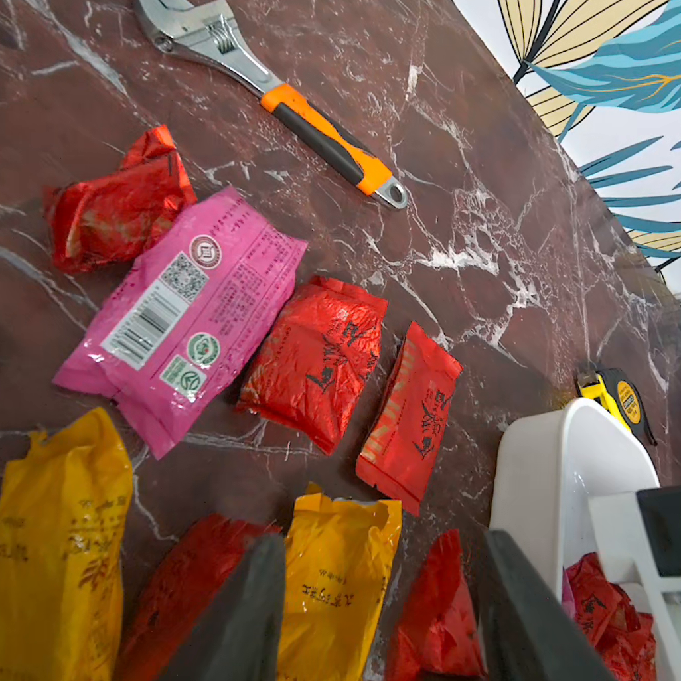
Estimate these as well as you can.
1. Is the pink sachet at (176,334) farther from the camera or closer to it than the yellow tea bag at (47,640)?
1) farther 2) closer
1)
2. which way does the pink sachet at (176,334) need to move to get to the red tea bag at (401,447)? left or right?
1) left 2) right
2)
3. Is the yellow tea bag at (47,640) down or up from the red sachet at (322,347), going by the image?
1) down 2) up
1)
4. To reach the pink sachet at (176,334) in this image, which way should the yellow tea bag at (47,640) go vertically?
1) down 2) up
2)
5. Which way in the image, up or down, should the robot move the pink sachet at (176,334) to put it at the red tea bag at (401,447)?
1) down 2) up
1)
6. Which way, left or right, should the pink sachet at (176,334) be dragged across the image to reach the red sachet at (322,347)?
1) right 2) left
1)
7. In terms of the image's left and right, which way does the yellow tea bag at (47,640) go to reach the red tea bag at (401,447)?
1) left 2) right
2)
